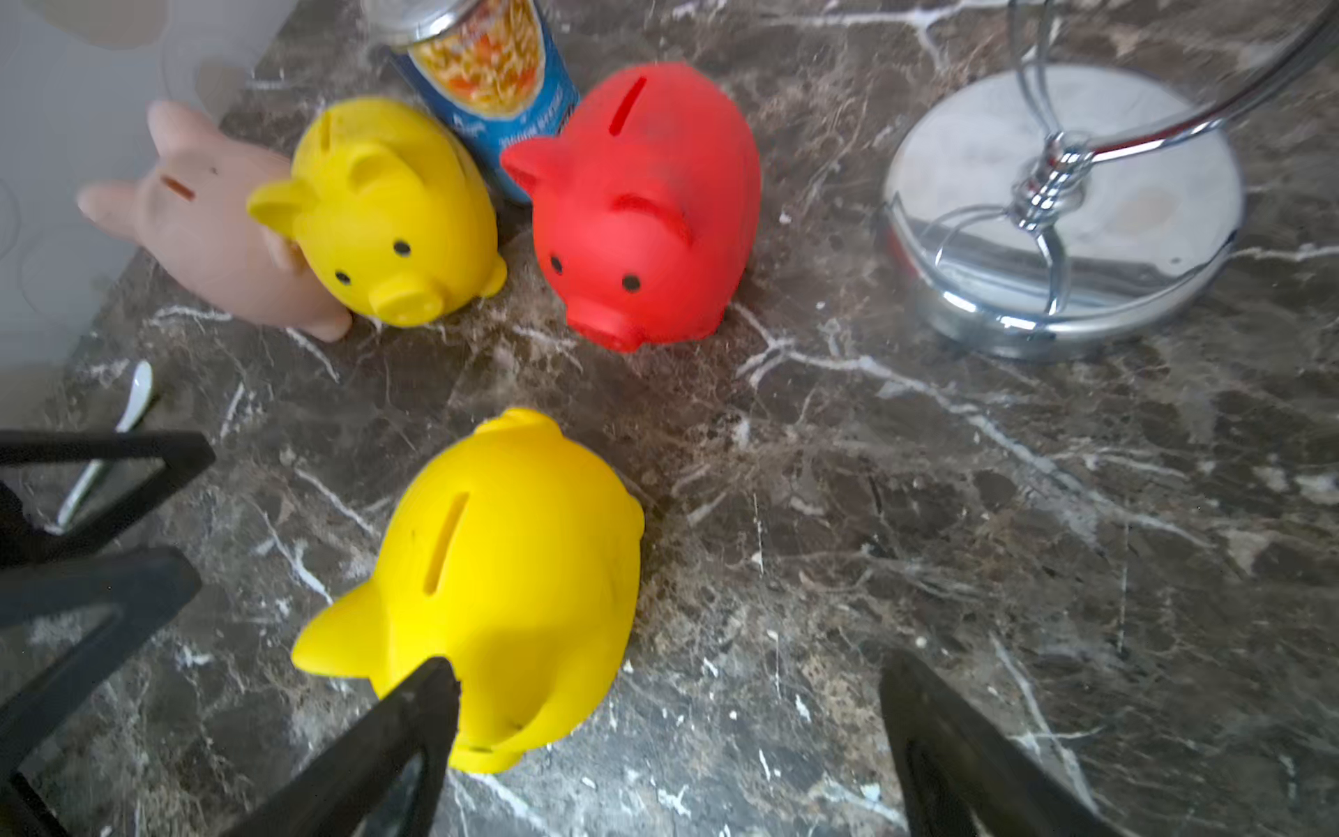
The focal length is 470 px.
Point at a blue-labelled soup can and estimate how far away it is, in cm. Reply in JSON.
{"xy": [476, 54], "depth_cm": 23.6}
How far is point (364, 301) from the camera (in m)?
0.253
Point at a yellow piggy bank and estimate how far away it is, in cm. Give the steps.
Location: (383, 207)
Endpoints: (328, 287), (462, 148)
Apparent size = sqrt((462 - 328)^2 + (287 - 148)^2) = 193 px
Real size: about 10.1 cm
Depth = focal length * real size / apparent size = 470 * 10.1 / 193 = 24.6 cm
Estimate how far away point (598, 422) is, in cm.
26.5
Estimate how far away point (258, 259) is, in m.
0.265
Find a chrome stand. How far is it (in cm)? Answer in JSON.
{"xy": [1057, 248], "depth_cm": 21.0}
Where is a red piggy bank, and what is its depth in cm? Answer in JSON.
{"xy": [644, 187], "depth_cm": 16.2}
